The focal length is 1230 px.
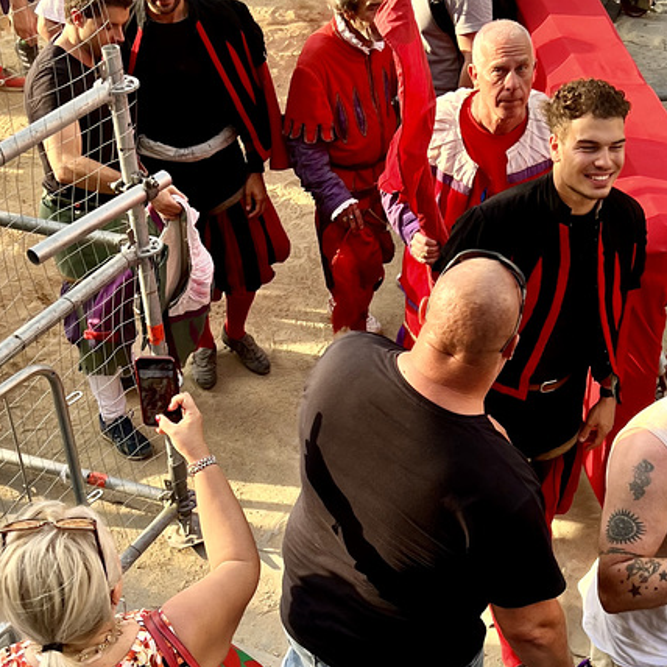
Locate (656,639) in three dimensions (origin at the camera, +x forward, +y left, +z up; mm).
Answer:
(3028, -793, -749)

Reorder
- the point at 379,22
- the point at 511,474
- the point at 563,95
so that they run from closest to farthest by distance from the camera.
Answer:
the point at 511,474 < the point at 563,95 < the point at 379,22

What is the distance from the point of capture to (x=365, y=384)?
8.78 feet

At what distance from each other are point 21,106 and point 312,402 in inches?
191

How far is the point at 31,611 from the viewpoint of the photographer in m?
2.19

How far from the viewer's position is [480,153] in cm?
390

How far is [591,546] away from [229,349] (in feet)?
6.08

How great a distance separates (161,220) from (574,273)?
137cm

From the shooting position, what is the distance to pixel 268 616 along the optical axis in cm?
415

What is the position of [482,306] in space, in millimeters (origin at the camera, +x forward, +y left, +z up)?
(2512, -306, 56)

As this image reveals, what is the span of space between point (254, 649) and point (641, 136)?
2.17 meters

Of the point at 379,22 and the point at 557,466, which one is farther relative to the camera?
the point at 379,22

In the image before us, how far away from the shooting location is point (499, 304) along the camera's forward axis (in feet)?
8.30

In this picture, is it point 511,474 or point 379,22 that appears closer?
point 511,474

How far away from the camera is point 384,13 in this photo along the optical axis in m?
4.65

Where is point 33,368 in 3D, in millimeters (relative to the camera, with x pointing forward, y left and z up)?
(3484, 829, -94)

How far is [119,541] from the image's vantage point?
174 inches

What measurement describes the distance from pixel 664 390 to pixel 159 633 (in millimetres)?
2525

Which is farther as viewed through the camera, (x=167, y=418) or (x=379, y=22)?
(x=379, y=22)

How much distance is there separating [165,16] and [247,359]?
5.07 feet

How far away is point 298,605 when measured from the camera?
2.92 metres

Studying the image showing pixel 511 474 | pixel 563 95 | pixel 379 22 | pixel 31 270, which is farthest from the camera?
pixel 31 270

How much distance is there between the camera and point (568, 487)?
13.5ft
